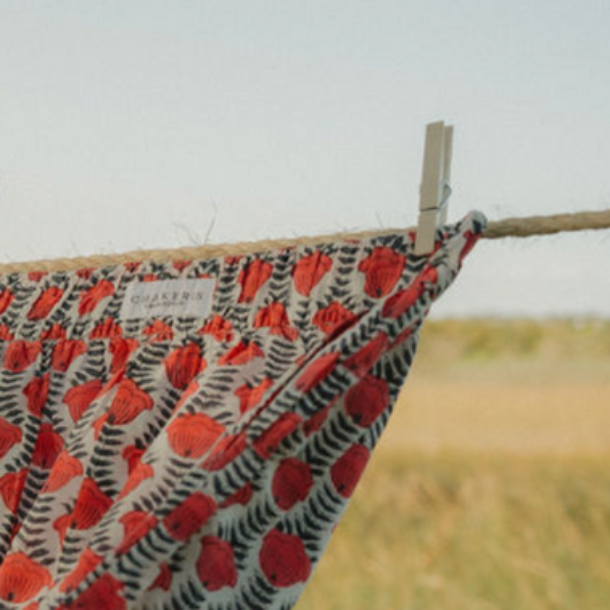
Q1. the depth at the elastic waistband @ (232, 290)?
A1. 37.2 inches

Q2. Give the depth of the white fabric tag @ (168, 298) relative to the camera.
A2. 37.9 inches

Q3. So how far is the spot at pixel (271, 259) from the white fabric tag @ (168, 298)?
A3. 2.5 inches

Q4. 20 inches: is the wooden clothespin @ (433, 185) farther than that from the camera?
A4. yes

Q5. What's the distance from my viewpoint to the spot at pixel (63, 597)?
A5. 32.8 inches

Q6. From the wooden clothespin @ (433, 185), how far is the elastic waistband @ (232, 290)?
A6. 5.0 inches

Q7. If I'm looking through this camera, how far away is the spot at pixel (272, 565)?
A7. 34.2 inches

